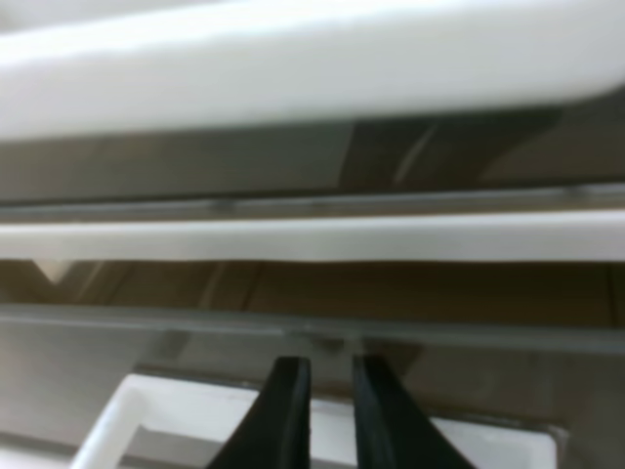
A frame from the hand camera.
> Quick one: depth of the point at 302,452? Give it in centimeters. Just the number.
9.9
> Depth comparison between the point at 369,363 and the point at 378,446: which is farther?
point at 369,363
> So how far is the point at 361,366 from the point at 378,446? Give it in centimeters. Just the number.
2.3
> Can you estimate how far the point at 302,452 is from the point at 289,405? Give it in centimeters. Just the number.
1.0
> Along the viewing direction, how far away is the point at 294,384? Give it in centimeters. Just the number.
10.2
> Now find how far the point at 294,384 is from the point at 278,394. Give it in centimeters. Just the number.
0.4
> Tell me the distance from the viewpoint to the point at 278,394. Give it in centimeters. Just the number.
9.9
